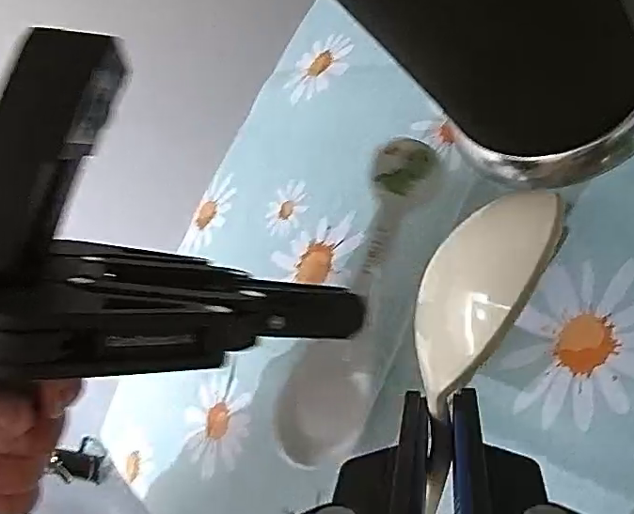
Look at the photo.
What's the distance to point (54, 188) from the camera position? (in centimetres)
16.6
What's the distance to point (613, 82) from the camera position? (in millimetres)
191
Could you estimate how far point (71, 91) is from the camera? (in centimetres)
15.6
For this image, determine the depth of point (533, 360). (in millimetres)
206
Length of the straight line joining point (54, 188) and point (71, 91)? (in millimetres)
30
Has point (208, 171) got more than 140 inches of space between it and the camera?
no
